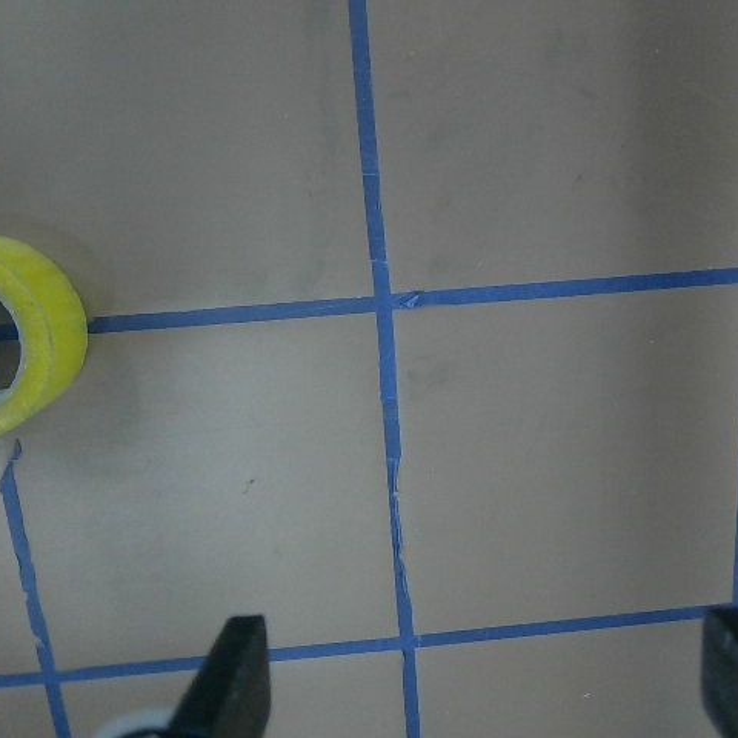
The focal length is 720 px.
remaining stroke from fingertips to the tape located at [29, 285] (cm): 23.2
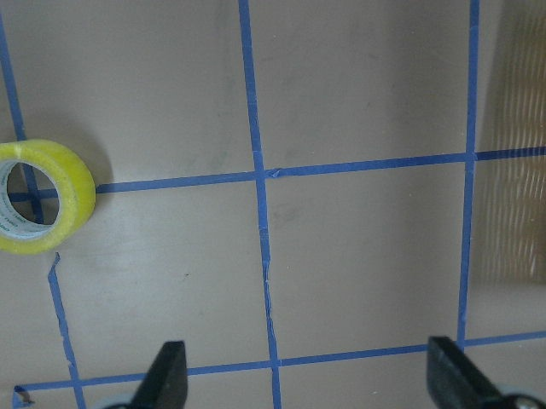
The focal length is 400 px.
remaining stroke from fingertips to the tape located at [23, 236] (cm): 24.0
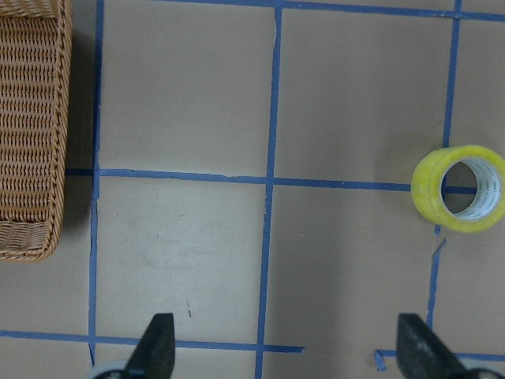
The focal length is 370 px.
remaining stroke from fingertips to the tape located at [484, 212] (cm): 31.6
